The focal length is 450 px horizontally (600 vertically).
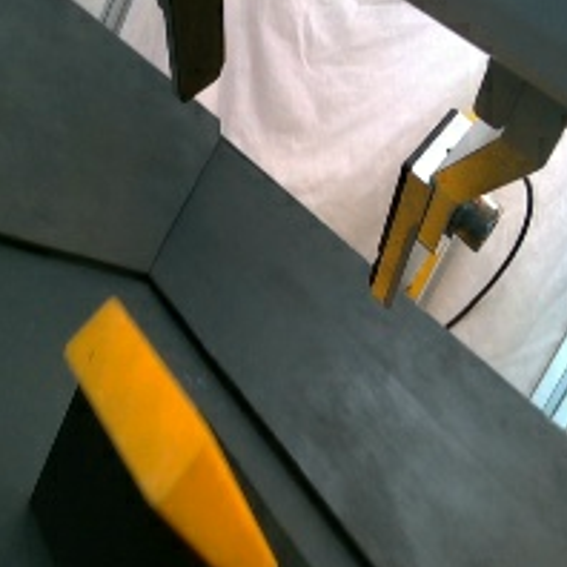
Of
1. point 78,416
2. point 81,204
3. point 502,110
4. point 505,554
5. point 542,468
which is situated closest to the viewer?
point 502,110

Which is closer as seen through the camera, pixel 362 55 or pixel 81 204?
pixel 81 204

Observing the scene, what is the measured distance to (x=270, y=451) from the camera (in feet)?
1.33

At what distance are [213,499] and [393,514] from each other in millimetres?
274

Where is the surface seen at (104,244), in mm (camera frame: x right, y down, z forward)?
(-184, -30, 449)

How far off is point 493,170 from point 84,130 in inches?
17.03

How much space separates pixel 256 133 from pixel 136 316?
1.216 feet

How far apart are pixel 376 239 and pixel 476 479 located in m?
0.27

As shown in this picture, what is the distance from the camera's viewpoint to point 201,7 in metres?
0.14

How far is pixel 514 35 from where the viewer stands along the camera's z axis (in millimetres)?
68

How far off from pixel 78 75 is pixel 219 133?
0.776ft

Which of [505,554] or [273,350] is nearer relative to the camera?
[505,554]

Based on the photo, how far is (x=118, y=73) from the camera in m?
0.49

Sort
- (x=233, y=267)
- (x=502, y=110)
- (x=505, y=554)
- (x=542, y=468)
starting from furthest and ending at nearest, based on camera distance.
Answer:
(x=233, y=267), (x=542, y=468), (x=505, y=554), (x=502, y=110)

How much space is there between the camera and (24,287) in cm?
33.8

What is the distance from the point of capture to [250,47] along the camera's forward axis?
0.76 metres

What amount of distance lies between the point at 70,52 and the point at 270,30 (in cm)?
39.6

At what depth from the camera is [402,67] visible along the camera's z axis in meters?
0.63

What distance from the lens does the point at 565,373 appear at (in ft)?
1.58

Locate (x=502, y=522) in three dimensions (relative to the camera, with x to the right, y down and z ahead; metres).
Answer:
(0.175, 0.144, 0.376)

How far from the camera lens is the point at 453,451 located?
1.334 feet

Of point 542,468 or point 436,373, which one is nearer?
point 542,468

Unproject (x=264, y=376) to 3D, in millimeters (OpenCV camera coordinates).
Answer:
(-19, 67, 437)
